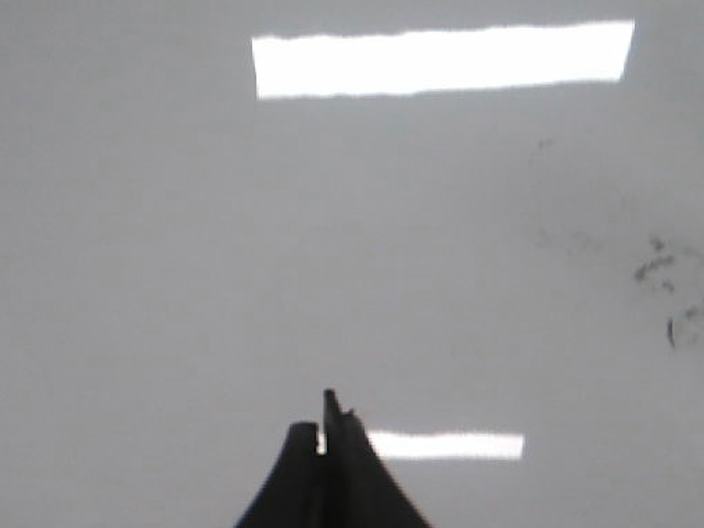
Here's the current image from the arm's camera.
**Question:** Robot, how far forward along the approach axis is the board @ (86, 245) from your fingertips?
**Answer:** 10.6 inches

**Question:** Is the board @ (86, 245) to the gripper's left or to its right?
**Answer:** left

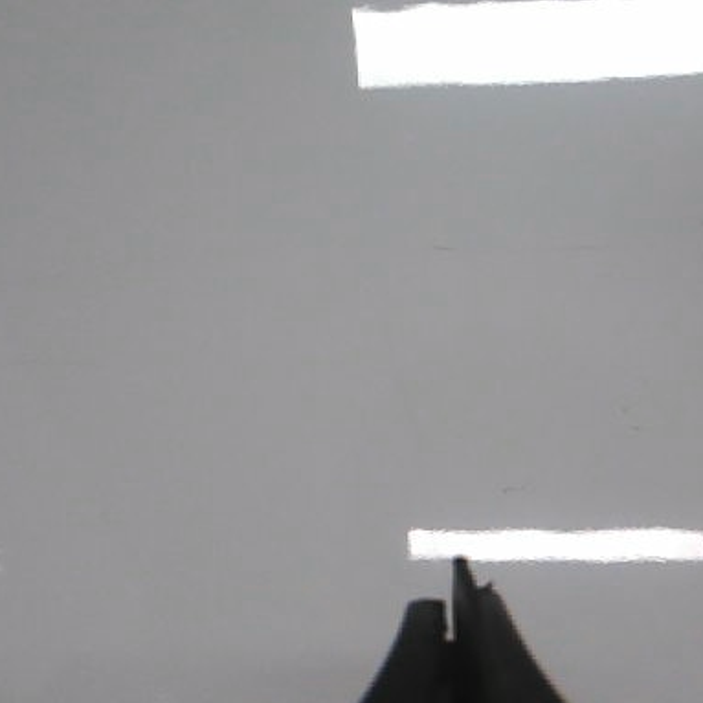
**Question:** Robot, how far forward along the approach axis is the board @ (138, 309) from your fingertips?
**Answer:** 10.2 inches

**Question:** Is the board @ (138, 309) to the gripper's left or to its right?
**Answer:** left

